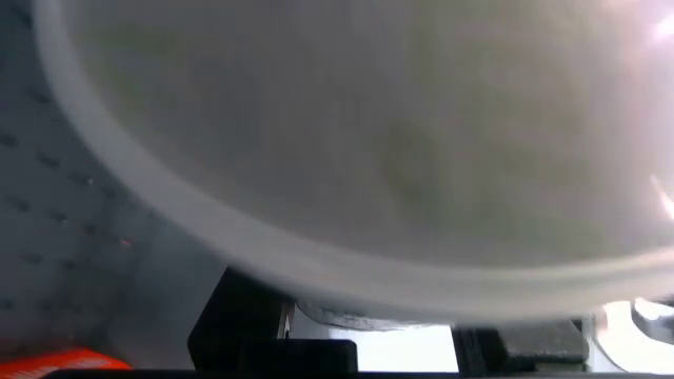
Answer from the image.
1. How far away does point <84, 171> sit from the point where this was shot in mm?
Somewhere near 205 mm.
2. How far away does point <16, 271> sit from the point where this was shot in mm?
Somewhere near 180 mm.
3. How far away does point <134, 268> sit from the point where this was shot in mm?
Somewhere near 275 mm.
4. How far away does point <65, 221> sit from the point where this was shot in mm?
Somewhere near 202 mm.
5. How far away does point <39, 360> sit from the point where this was shot in mm?
Somewhere near 206 mm.
6. How far away does point <140, 284> sit from the point where this was shot in mm?
Somewhere near 274 mm.
7. Camera distance of point <38, 306> in mm?
199 mm or so.
8. What distance is there between point <39, 360> and point <134, 268> in mm?
roughly 81 mm
